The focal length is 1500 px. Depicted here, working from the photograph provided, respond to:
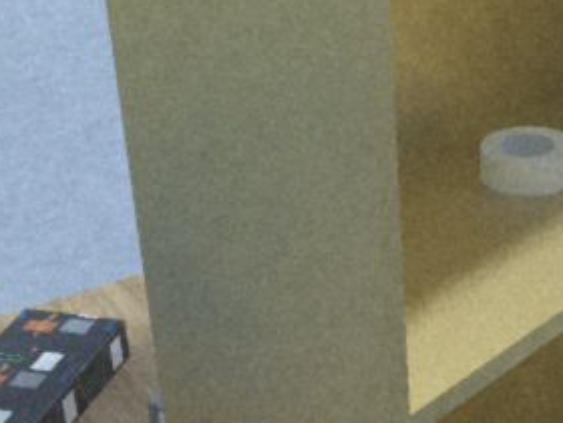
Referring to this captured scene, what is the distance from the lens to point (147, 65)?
26.59 inches

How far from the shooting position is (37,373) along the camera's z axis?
3.998 feet

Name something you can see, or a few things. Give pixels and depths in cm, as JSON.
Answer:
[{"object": "box", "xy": [19, 395], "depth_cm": 119.2}]

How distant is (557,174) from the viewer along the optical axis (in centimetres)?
83.4

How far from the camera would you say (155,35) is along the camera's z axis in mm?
663
